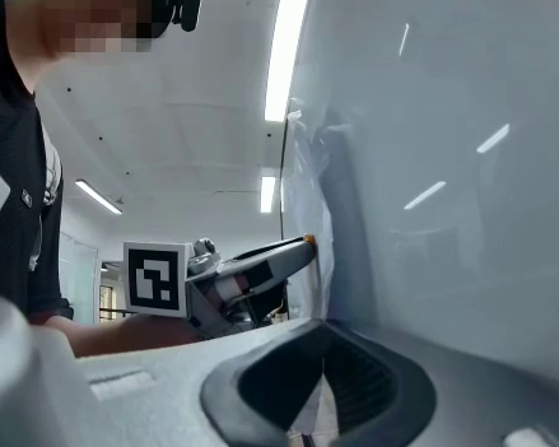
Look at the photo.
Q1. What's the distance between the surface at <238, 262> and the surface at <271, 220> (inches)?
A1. 181.5

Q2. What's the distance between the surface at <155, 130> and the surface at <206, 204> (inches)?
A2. 87.3

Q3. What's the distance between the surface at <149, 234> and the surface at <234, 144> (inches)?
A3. 125.2

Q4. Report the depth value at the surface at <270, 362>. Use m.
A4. 0.070

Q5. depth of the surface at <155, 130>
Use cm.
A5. 277.5

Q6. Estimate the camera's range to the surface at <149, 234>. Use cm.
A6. 451.6

